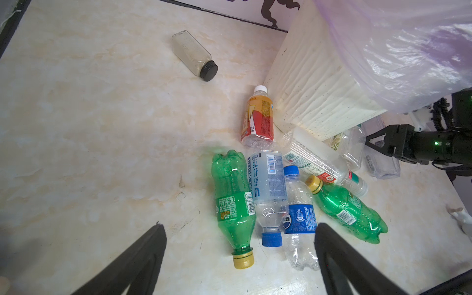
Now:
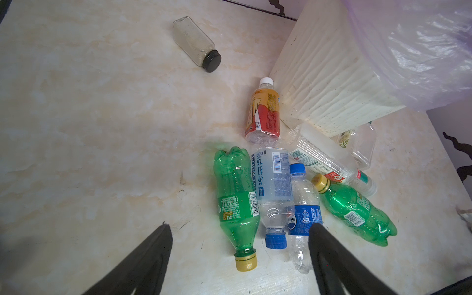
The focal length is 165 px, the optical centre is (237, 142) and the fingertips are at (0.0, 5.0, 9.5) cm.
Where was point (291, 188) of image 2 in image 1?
[286, 188]
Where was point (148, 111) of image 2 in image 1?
[148, 119]
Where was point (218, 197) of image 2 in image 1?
[216, 198]
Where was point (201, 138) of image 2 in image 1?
[200, 143]
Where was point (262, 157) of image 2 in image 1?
[257, 160]
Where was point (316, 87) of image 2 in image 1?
[306, 94]
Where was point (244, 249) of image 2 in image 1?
[241, 247]
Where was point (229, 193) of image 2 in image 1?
[226, 193]
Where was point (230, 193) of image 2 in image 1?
[227, 194]
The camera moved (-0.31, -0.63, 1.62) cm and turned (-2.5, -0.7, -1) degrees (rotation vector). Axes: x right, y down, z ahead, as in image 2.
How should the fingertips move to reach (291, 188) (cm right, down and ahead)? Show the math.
Match in image 1: (286, 188)
Lens distortion: small
Without the rotation = (286, 188) rotated by (2.5, 0.7, 1) degrees = (287, 181)
Disparity in y = 181 − 188 = -7 px, too small to triangulate
Estimated depth ≈ 27.5 cm
Right of the camera ≈ 9.0 cm
Down from the camera ≈ 7.2 cm
Offset = (right, down, depth) − fingertips = (9.0, 7.2, 27.5) − (0.0, 5.0, 9.5) = (9.0, 2.2, 18.0) cm
If I closed now, would that point be between the fingertips? no
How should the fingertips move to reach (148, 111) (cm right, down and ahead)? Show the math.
Match in image 1: (148, 119)
Lens distortion: small
Without the rotation = (148, 119) rotated by (2.5, 0.7, 1) degrees = (150, 110)
Disparity in x = 150 − 148 = 2 px, too small to triangulate
Estimated depth ≈ 28.9 cm
Right of the camera ≈ -15.7 cm
Down from the camera ≈ -5.0 cm
Offset = (right, down, depth) − fingertips = (-15.7, -5.0, 28.9) − (0.0, 5.0, 9.5) = (-15.7, -10.0, 19.4) cm
If I closed now, would that point be between the fingertips? no
